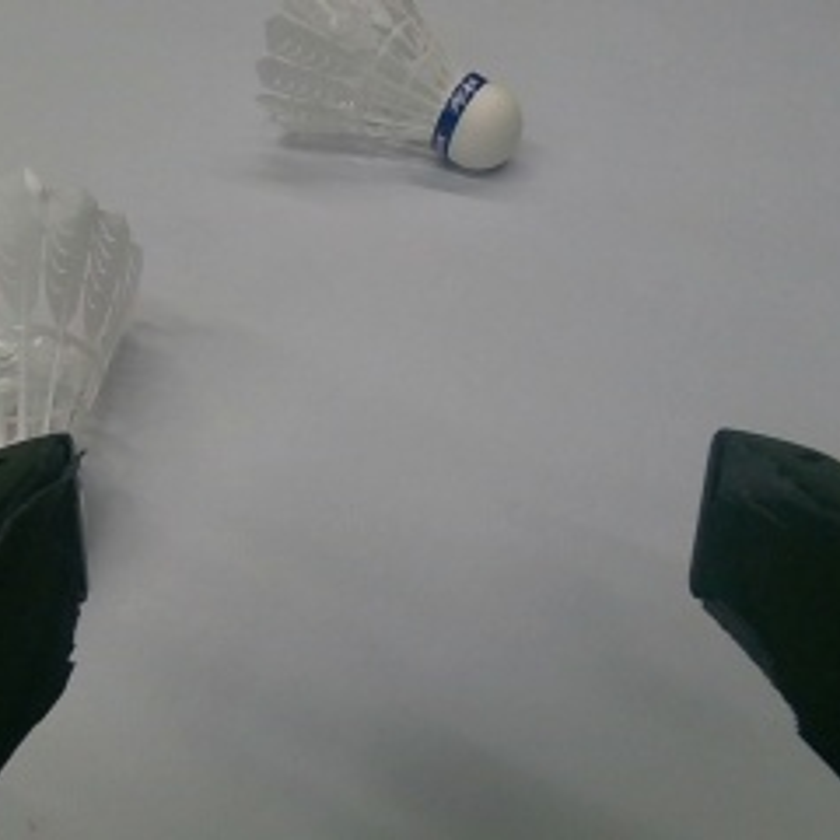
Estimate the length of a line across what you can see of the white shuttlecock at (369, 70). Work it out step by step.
Actual span ≈ 7.7 cm
Endpoints: (268, 49), (514, 101)
Span in the image = √((514 - 268)² + (101 - 49)²) = 251 px
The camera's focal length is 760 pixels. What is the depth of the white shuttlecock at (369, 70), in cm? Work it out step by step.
Distance = focal length · actual span / span in the image = 760 · 7.7 / 251 = 23.3 cm
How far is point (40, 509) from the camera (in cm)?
8.1
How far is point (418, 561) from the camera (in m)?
0.155
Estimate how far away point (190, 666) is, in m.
0.144
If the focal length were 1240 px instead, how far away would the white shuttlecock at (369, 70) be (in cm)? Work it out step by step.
Distance = focal length · actual span / span in the image = 1240 · 7.7 / 251 = 38.0 cm
